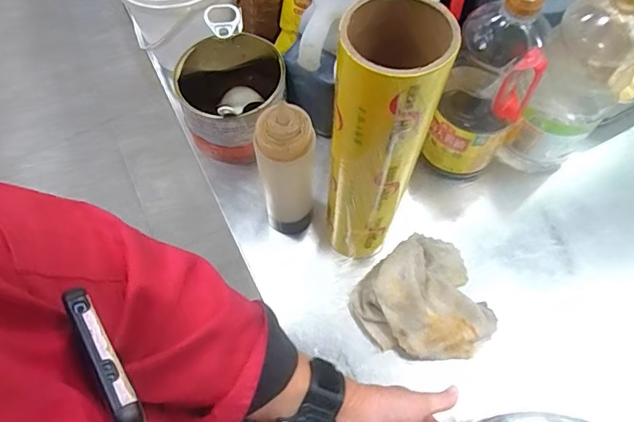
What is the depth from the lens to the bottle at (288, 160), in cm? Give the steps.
Edge pixels: (284, 102), (284, 234)
Real size across the line of sight ≈ 15.8 cm
Size in pixels = 234 − 102 = 132 px
Focal length ≈ 470 px
Distance from the camera = focal length × real size ÷ size in pixels = 470 × 15.8 ÷ 132 = 56.3 cm
